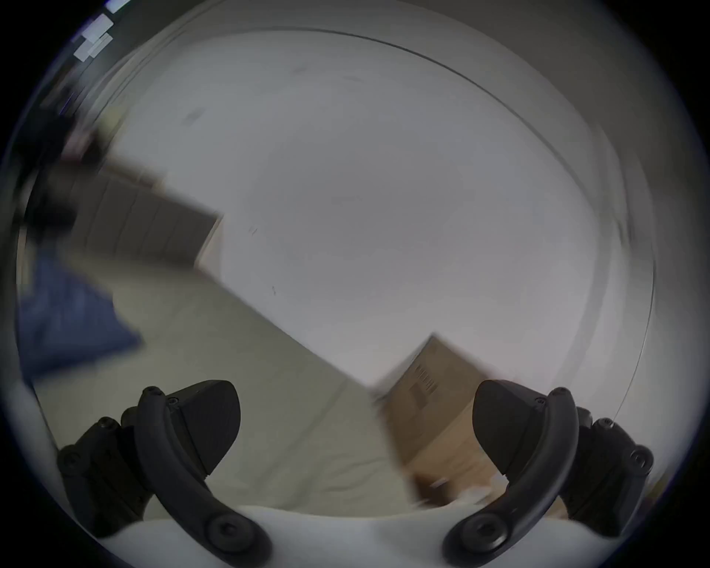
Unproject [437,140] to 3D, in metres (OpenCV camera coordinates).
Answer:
(0.567, -0.993, 1.155)

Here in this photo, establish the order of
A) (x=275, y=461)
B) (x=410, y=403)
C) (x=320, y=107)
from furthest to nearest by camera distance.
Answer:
(x=320, y=107) > (x=410, y=403) > (x=275, y=461)

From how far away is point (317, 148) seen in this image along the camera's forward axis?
115.6 cm

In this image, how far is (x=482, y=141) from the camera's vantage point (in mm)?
1151

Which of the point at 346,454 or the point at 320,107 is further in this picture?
the point at 320,107

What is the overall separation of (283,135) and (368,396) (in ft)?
5.761

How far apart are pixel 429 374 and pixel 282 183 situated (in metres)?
1.381

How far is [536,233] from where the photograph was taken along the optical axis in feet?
3.829

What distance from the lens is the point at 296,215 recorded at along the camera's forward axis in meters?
1.167

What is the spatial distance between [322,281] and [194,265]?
780mm

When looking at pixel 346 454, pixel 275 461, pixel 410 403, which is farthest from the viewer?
pixel 410 403

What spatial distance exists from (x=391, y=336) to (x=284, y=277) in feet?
2.324

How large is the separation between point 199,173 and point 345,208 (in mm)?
1186

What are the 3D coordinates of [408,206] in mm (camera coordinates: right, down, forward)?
(320, -461, 1169)

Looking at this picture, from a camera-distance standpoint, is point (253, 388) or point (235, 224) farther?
point (235, 224)

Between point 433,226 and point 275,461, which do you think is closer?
point 275,461

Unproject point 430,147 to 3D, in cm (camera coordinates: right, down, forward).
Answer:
(51.1, -92.0, 115.7)

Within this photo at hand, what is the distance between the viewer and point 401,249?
3.856ft

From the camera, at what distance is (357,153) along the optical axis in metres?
1.159

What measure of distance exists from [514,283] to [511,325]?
11.61 inches

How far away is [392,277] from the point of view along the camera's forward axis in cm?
117.9

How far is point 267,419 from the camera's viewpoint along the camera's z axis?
48.9cm

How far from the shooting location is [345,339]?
3.871ft
